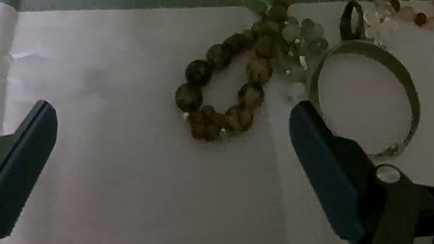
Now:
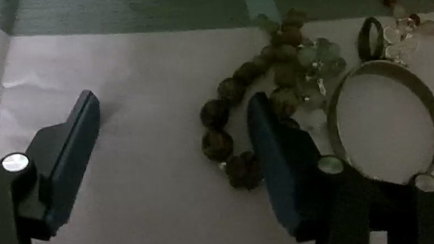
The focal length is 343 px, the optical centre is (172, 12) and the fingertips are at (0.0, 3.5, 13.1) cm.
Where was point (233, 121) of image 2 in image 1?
[214, 84]
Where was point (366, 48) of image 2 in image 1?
[347, 29]
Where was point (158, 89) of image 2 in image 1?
[150, 57]
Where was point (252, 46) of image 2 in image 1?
[241, 23]
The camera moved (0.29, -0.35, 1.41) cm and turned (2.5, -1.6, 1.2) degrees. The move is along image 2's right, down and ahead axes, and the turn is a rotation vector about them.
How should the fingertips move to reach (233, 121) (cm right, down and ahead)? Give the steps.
Match in image 1: (214, 84)
Lens distortion: too large to triangulate
Depth by eye ~ 12.6 cm
Right of the camera ~ 2.4 cm
Down from the camera ~ 4.2 cm
From the fingertips = (right, down, depth) - fingertips = (2.4, 4.2, 12.6) - (0.0, 3.5, 13.1) = (2.4, 0.7, -0.5) cm
Between the fingers? maybe
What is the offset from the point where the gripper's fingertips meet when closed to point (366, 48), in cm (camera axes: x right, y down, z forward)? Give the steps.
Match in image 1: (347, 29)
Lens distortion: too large to triangulate
Depth by eye ~ 14.4 cm
Right of the camera ~ 9.3 cm
Down from the camera ~ 1.7 cm
From the fingertips = (right, down, depth) - fingertips = (9.3, 1.7, 14.4) - (0.0, 3.5, 13.1) = (9.3, -1.8, 1.3) cm
Between the fingers? no
